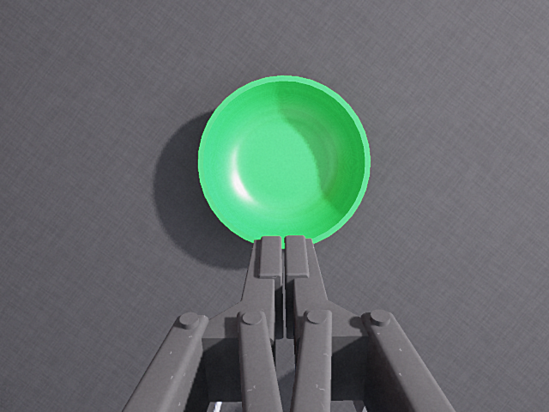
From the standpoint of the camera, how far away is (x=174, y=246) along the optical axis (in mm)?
288

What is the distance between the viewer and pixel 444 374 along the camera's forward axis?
0.296 m

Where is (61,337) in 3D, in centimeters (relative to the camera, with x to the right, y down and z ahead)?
(-13.7, 8.5, 29.1)

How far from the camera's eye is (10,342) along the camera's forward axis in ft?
0.954

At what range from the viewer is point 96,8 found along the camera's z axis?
0.913ft

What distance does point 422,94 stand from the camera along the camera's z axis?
0.932 ft

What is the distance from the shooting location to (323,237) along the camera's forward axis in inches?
10.36

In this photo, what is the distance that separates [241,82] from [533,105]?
0.185 meters

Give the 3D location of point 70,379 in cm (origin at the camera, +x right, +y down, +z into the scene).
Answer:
(-13.2, 11.3, 29.3)

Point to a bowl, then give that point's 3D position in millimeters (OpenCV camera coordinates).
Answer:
(284,160), at (6, -29, 282)

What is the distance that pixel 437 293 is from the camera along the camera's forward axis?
29.2 cm

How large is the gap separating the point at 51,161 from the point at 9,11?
3.73 inches

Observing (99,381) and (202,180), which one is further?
(99,381)

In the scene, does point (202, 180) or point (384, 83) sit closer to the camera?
point (202, 180)

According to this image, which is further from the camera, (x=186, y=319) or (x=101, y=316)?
(x=101, y=316)

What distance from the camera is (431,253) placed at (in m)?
0.291

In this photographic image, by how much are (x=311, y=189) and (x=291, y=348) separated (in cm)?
10.4

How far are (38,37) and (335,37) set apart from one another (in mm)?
184
